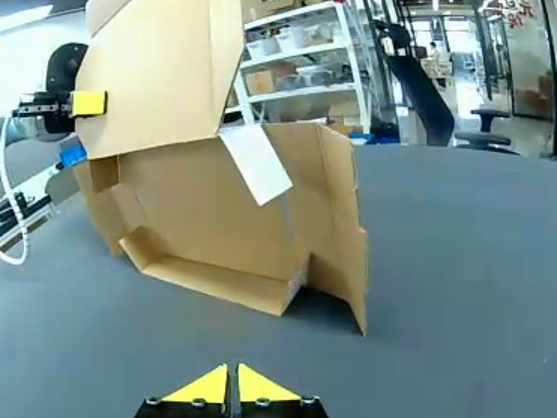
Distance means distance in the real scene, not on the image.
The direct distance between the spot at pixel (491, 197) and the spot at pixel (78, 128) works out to 0.48 m.
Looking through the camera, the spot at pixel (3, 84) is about 2.17 m away.
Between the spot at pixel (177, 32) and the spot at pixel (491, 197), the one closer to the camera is the spot at pixel (177, 32).
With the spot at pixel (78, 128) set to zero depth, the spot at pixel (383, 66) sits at 2.01 m.
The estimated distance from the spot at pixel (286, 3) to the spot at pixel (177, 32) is 2.56 m.
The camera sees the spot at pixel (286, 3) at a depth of 2.19 m.
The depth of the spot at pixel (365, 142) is 2.34 m.
